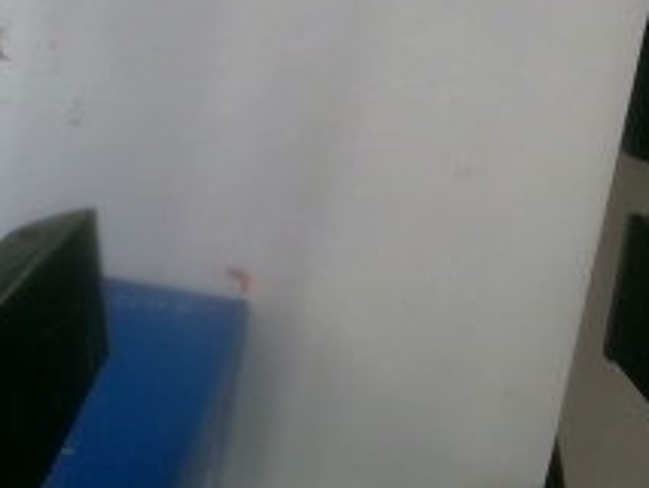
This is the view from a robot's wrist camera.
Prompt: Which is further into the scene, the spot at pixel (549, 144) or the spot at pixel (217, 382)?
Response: The spot at pixel (549, 144).

